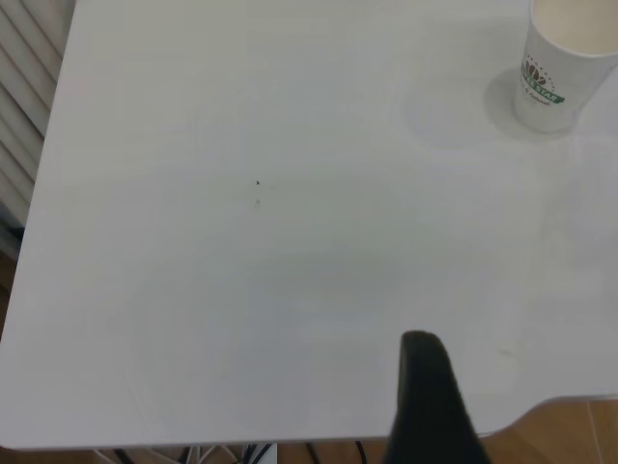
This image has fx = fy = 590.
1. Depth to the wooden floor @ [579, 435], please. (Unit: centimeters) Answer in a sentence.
In this image, the depth of the wooden floor @ [579, 435] is roughly 113.0 cm.
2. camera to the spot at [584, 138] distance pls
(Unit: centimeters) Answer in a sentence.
Relative to the camera, the spot at [584, 138] sits at a depth of 56.1 cm.
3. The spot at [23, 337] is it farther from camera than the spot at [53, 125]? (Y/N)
N
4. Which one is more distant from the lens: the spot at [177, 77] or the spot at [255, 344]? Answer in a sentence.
Between the spot at [177, 77] and the spot at [255, 344], the object deeper in the scene is the spot at [177, 77].
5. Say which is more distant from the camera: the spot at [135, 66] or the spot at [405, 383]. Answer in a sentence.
Of the spot at [135, 66] and the spot at [405, 383], the camera is farther from the spot at [135, 66].
